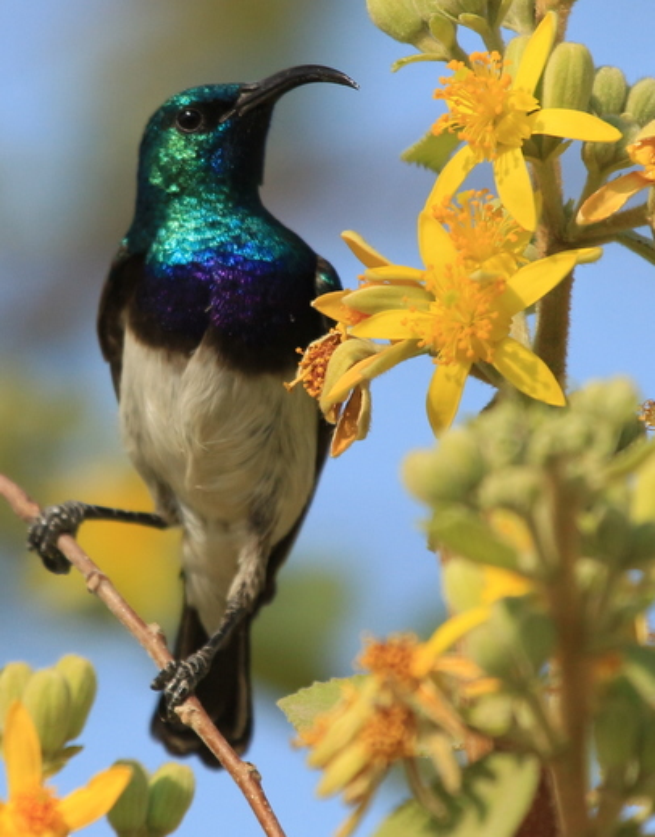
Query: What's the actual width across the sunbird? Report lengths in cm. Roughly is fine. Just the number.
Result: 3
